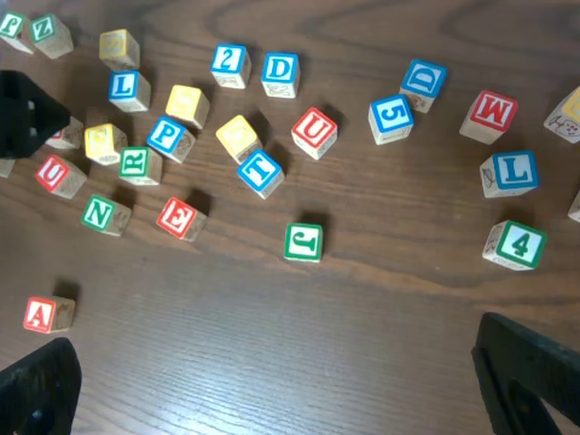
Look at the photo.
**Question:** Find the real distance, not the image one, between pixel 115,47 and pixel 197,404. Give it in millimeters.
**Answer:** Around 359 mm

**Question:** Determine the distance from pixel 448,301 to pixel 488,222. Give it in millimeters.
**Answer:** Around 76 mm

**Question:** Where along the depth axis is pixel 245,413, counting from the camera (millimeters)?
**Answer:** Around 342 mm

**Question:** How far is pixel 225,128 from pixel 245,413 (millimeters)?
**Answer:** Around 256 mm

